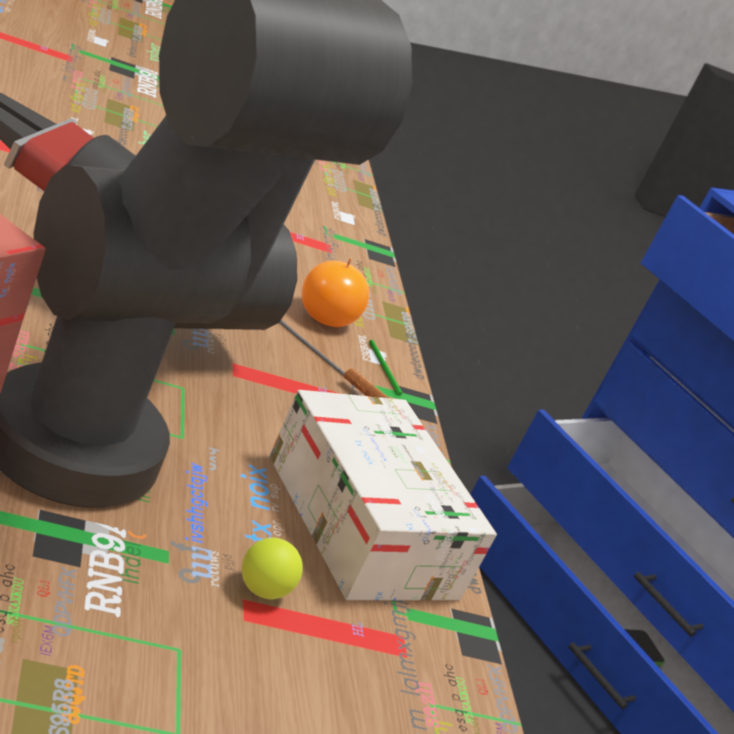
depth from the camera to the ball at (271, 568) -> 34.5 in.
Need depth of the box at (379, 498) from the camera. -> 36.7 in.
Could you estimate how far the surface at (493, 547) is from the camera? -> 83.4 in.
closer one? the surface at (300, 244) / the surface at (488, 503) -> The surface at (300, 244).
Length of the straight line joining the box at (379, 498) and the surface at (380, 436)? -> 3.2 in.
